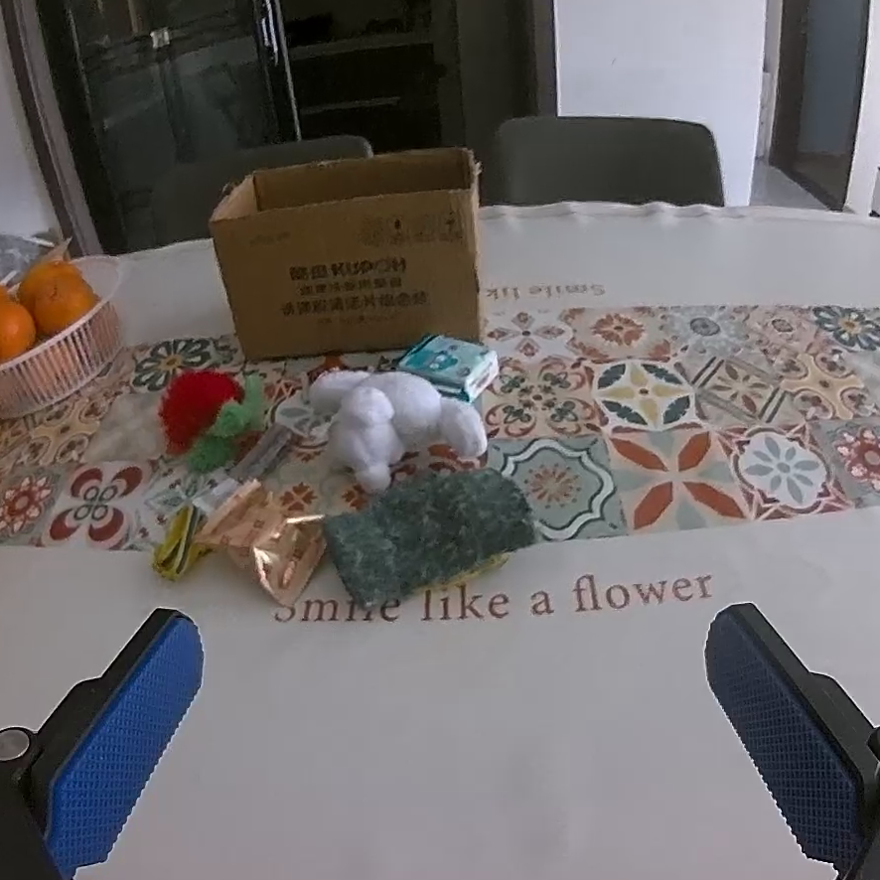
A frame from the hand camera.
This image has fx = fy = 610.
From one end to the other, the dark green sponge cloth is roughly one hundred twenty-four millimetres.
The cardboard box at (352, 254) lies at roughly five hundred four millimetres from the camera.
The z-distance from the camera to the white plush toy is four hundred twenty-one millimetres.
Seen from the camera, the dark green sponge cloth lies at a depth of three hundred seventy-nine millimetres.
